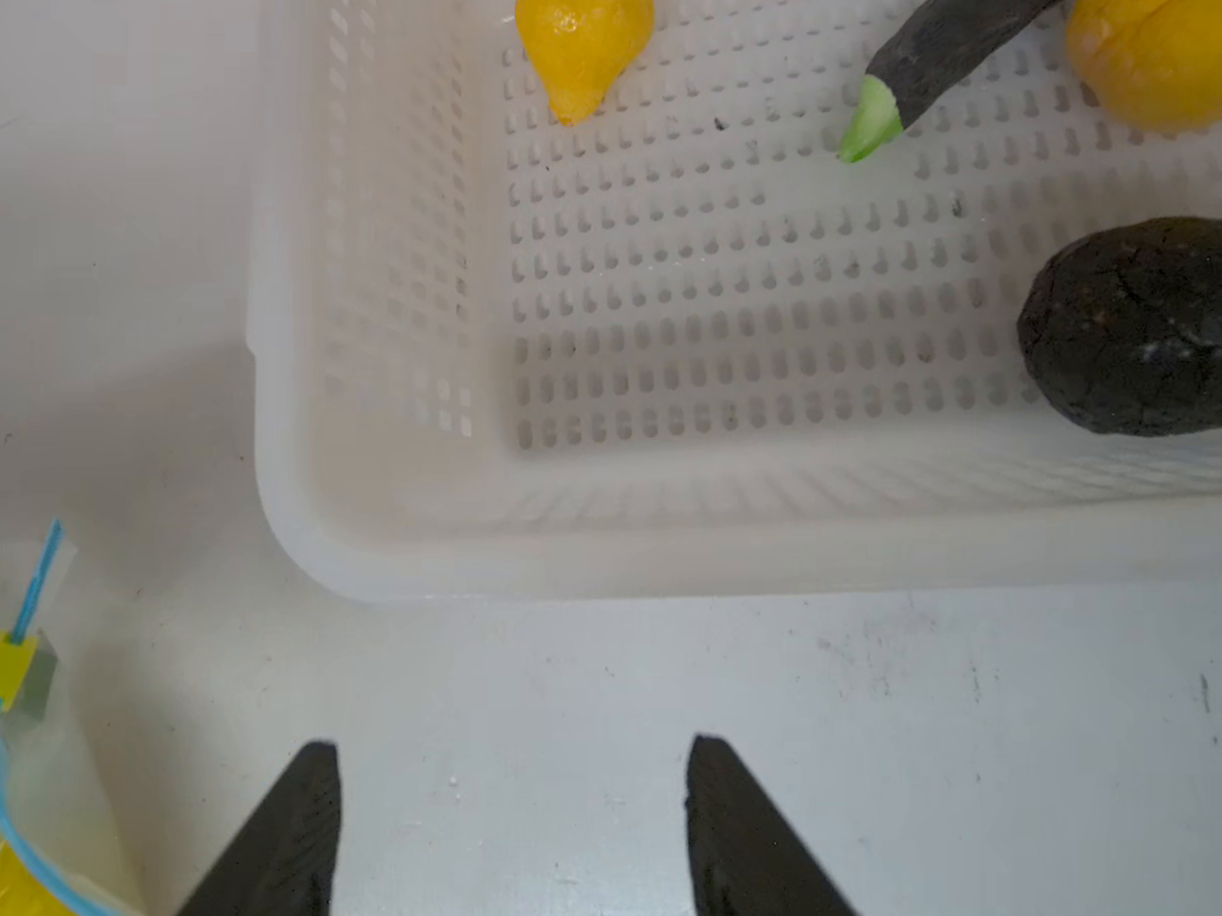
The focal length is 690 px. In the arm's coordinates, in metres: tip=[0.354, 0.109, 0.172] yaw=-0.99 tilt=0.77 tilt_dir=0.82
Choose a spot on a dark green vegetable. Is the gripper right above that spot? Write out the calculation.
Dark green vegetable: pixel (1188, 321)
Going straight down, the gripper lands at: (606, 668)
Error right in the image ≈ 0.153 m
Error up in the image ≈ 0.083 m
Image right, in the arm's axes = (cos(yaw), sin(yaw)) = (cos(-0.99), sin(-0.99)) = (0.549, -0.836)
Image up, in the arm's axes = (-sin(yaw), cos(yaw)) = (0.836, 0.549)
Move = error right * image right + error up * image up = 0.153 * (0.549, -0.836) + 0.083 * (0.836, 0.549) = (0.153, -0.082) m
Goal = tip + move = (0.354, 0.109) + (0.153, -0.082) = (0.507, 0.027) m
Length of the move = sqrt(0.153^2 + (-0.082)^2) = 0.174 m
Lined up (within 0.02 m)? 0.174 >= 0.02, so no
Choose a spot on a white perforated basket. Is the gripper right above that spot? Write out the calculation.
White perforated basket: pixel (634, 351)
Going straight down, the gripper lands at: (606, 668)
Error right in the image ≈ 0.016 m
Error up in the image ≈ 0.107 m
Image right, in the arm's axes = (cos(yaw), sin(yaw)) = (cos(-0.99), sin(-0.99)) = (0.549, -0.836)
Image up, in the arm's axes = (-sin(yaw), cos(yaw)) = (0.836, 0.549)
Move = error right * image right + error up * image up = 0.016 * (0.549, -0.836) + 0.107 * (0.836, 0.549) = (0.098, 0.045) m
Goal = tip + move = (0.354, 0.109) + (0.098, 0.045) = (0.452, 0.154) m
Length of the move = sqrt(0.098^2 + 0.045^2) = 0.108 m
Lined up (within 0.02 m)? 0.108 >= 0.02, so no
